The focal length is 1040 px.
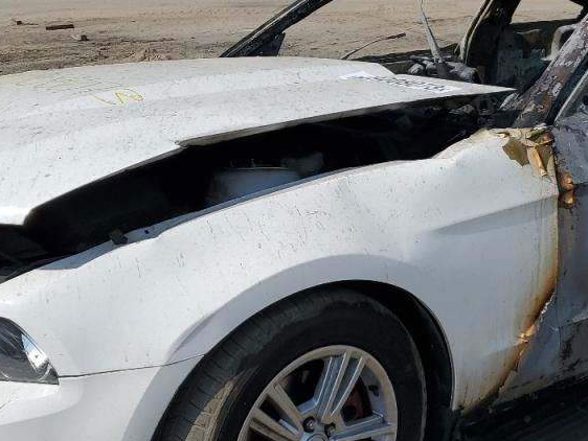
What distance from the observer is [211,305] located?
239 cm

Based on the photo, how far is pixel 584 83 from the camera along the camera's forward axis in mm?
3164

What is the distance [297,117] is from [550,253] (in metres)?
0.84

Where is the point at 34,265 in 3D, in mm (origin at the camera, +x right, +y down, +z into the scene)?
(-614, 110, 2504)

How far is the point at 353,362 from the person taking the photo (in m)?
2.69

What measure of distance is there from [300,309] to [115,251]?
47cm

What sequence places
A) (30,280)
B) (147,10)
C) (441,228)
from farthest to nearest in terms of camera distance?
1. (147,10)
2. (441,228)
3. (30,280)

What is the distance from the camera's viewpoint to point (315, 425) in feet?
8.71

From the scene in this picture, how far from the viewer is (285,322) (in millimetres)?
2515

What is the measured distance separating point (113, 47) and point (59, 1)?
835cm

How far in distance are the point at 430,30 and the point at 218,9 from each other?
14205mm

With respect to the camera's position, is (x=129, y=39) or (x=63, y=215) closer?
(x=63, y=215)

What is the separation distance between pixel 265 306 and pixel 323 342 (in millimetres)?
215

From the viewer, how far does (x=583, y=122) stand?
3158mm

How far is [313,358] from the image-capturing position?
2.61 meters

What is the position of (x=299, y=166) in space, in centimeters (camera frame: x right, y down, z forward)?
(2, -16, 310)

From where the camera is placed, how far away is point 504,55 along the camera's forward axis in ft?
15.9

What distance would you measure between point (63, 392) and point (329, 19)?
11.9 metres

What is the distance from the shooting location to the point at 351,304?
8.69 ft

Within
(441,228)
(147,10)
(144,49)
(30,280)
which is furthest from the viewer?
(147,10)

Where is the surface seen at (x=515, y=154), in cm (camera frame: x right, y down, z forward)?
(64, -19, 297)

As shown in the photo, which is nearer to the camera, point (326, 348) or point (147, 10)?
point (326, 348)
